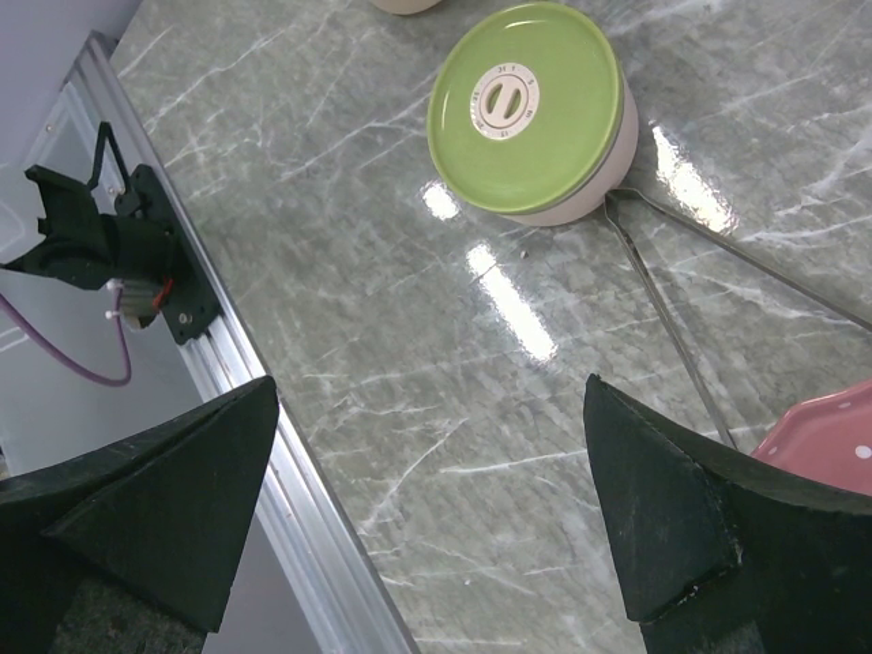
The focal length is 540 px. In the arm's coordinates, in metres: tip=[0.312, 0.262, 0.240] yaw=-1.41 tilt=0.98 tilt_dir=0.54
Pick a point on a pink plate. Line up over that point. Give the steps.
Pink plate: pixel (822, 439)
Where the gripper would land: (610, 356)
Gap right in the image ≈ 0.113 m
Gap up in the image ≈ -0.041 m
Image right, in the arm's axes = (cos(yaw), sin(yaw)) = (cos(-1.41), sin(-1.41)) = (0.160, -0.987)
Image up, in the arm's axes = (-sin(yaw), cos(yaw)) = (0.987, 0.160)
Move = gap right × image right + gap up × image up = 0.113 × (0.160, -0.987) + (-0.041) × (0.987, 0.160) = (-0.022, -0.118) m
Goal = tip + move = (0.312, 0.262) + (-0.022, -0.118) = (0.290, 0.144) m
Distance to move = √((-0.022)² + (-0.118)²) = 0.120 m
Lined up before moving (within 0.02 m)? 0.120 ≥ 0.02, so no
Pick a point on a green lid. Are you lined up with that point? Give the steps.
Green lid: pixel (527, 91)
Where the gripper would land: (610, 356)
Gap right in the image ≈ -0.029 m
Gap up in the image ≈ 0.151 m
Image right, in the arm's axes = (cos(yaw), sin(yaw)) = (cos(-1.41), sin(-1.41)) = (0.160, -0.987)
Image up, in the arm's axes = (-sin(yaw), cos(yaw)) = (0.987, 0.160)
Move = gap right × image right + gap up × image up = -0.029 × (0.160, -0.987) + 0.151 × (0.987, 0.160) = (0.144, 0.053) m
Goal = tip + move = (0.312, 0.262) + (0.144, 0.053) = (0.456, 0.315) m
Distance to move = √(0.144² + 0.053²) = 0.153 m
Lined up (within 0.02 m)? 0.153 ≥ 0.02, so no
